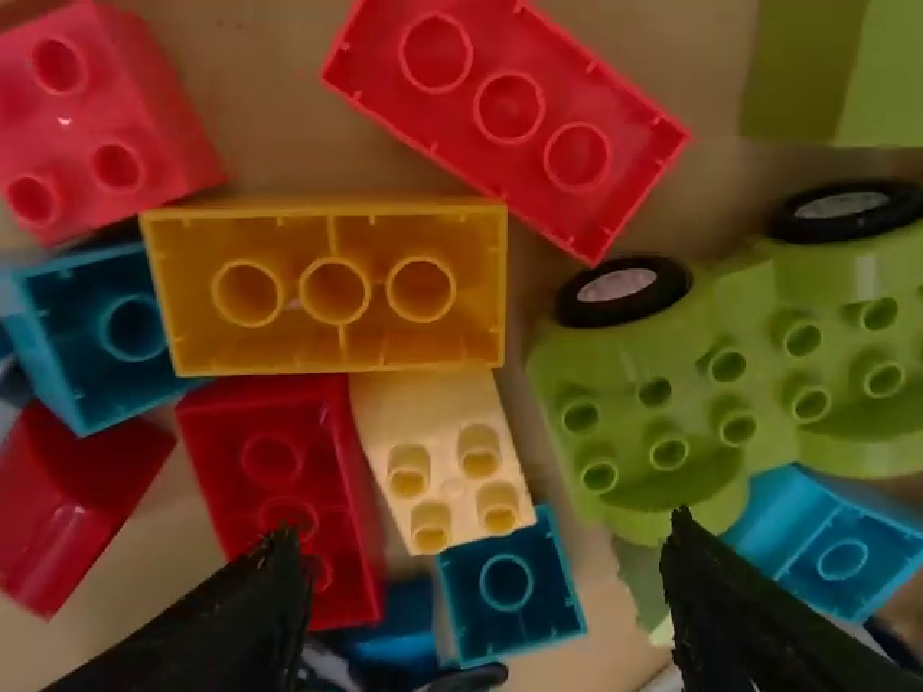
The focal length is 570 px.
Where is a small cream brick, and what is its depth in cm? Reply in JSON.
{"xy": [447, 444], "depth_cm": 12.7}
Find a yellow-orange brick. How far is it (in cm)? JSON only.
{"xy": [469, 339], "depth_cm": 11.4}
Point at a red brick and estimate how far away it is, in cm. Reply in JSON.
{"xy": [506, 107], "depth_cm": 10.8}
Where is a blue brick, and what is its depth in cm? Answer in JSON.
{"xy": [504, 578], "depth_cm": 14.7}
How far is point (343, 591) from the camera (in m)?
0.138
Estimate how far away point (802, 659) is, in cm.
5.7
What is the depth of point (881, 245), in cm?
10.4
